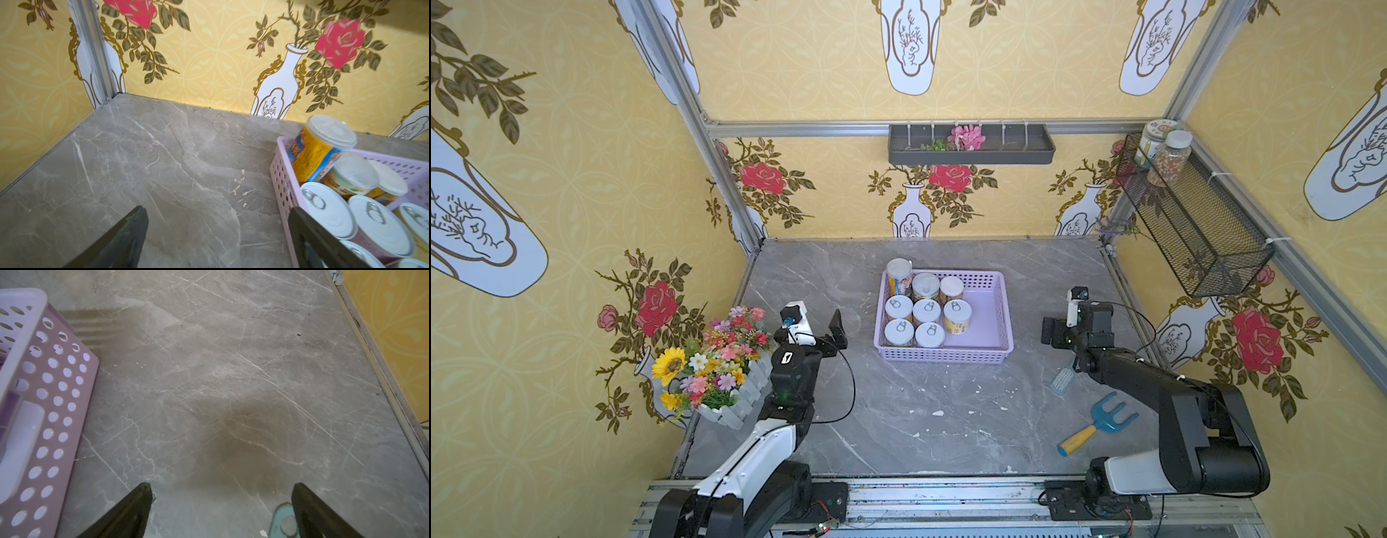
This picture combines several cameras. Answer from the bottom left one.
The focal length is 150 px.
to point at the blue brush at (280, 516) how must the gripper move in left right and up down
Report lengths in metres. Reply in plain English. 0.060 metres to the right and 0.071 metres down to line up with the blue brush at (280, 516).
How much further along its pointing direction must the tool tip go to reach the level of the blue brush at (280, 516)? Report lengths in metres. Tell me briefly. About 0.026 metres along the axis.
